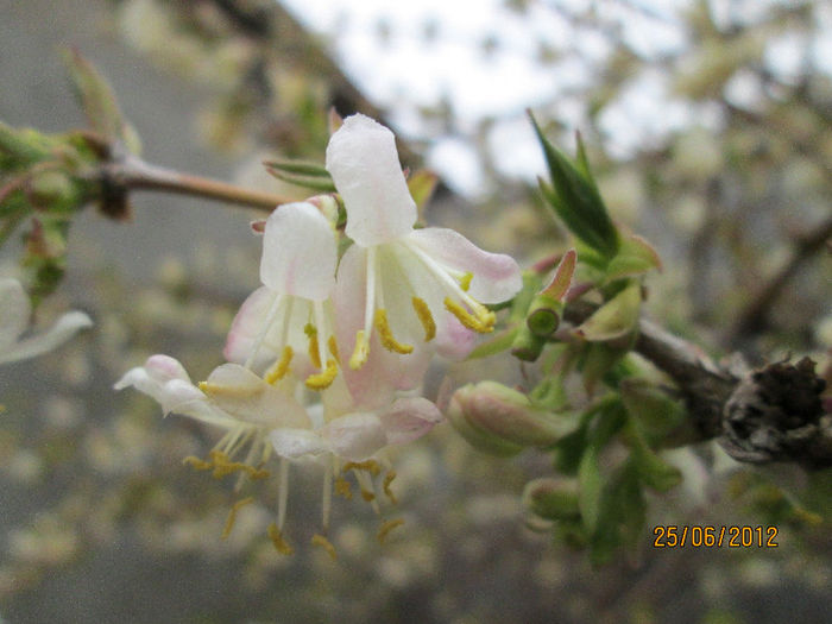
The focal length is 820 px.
In camera coordinates, the flower cluster at [340, 333] has a depth of 0.06 metres.
Along the camera's viewing axis, the green leaf at [577, 197] is 0.07 metres out.
